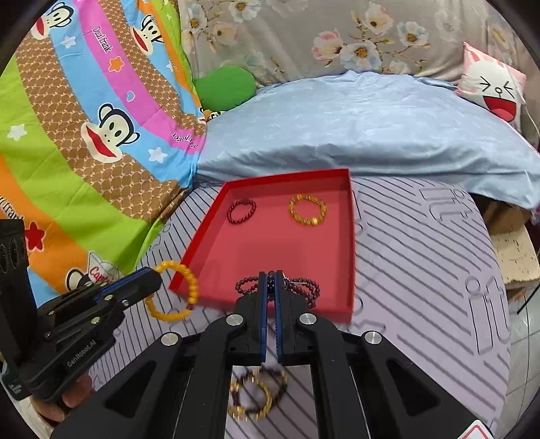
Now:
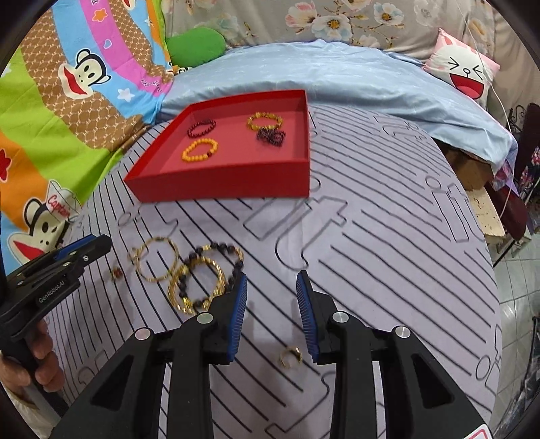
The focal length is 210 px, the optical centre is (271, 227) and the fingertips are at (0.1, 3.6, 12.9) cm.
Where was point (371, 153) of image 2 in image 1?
[416, 255]
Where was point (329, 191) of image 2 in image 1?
[370, 314]
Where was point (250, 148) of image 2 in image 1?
[294, 246]
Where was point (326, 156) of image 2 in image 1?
[371, 265]
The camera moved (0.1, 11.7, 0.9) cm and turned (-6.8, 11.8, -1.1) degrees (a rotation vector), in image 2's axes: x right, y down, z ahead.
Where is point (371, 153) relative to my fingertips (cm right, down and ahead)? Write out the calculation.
Match in image 1: (416, 255)
Lens distortion: too large to triangulate
Depth ≈ 26.2 cm
Right of the camera ≈ 14.3 cm
Down from the camera ≈ -10.5 cm
From the fingertips = (right, down, depth) - fingertips = (14.3, -10.5, 26.2) - (0.1, 3.6, 12.9) = (14.2, -14.1, 13.3) cm
Between the fingers? no
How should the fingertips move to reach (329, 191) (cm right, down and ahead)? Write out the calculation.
Match in image 1: (370, 314)
Lens distortion: too large to triangulate
Depth ≈ 22.9 cm
Right of the camera ≈ 6.6 cm
Down from the camera ≈ -4.0 cm
From the fingertips = (right, down, depth) - fingertips = (6.6, -4.0, 22.9) - (0.1, 3.6, 12.9) = (6.5, -7.6, 10.0) cm
Between the fingers? no
